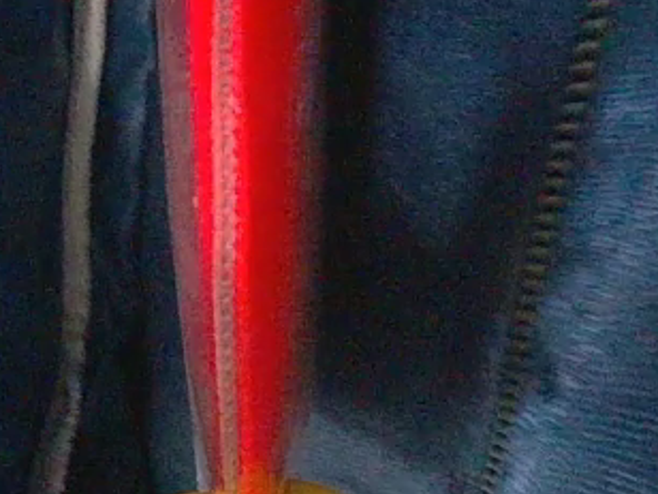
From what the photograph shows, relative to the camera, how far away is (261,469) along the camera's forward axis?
0.082 m

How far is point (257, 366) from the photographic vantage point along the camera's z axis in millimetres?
82

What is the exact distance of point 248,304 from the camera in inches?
3.22

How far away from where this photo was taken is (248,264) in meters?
0.082

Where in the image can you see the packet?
(244,33)
